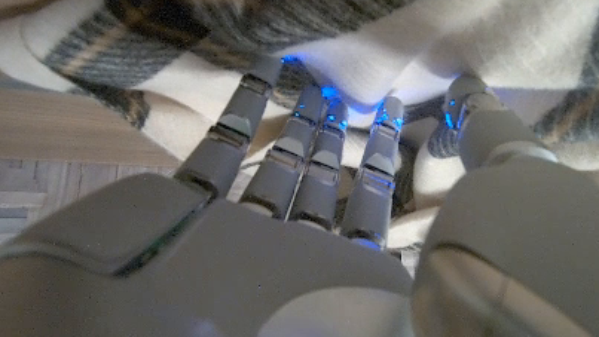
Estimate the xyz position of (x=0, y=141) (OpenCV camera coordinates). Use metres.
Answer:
(-0.299, -0.027, 0.376)

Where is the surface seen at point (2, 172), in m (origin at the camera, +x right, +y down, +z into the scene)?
(-0.368, 0.002, 0.468)

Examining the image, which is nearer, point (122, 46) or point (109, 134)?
point (122, 46)

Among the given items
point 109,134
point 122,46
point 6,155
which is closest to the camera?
point 122,46

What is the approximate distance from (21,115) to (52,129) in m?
0.039

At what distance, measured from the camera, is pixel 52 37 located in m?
0.142

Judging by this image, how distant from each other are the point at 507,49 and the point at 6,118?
364mm

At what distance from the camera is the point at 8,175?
18.44 inches

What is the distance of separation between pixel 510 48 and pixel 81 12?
157mm

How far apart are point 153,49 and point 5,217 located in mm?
453

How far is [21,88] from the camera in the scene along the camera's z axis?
236mm

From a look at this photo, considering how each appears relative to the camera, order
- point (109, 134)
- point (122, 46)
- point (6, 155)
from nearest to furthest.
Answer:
point (122, 46) → point (109, 134) → point (6, 155)

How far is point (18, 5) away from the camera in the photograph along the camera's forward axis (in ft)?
0.481

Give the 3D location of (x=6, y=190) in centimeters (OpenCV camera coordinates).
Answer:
(-36.0, 2.3, 46.6)

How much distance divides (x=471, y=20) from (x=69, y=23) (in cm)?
14.9

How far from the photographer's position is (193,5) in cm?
12.1

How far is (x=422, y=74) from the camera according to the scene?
12.2cm

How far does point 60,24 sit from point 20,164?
426 mm

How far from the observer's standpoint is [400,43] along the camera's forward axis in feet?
0.363

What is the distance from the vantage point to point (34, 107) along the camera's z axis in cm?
27.3

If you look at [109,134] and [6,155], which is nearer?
[109,134]

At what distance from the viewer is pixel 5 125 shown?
320 millimetres
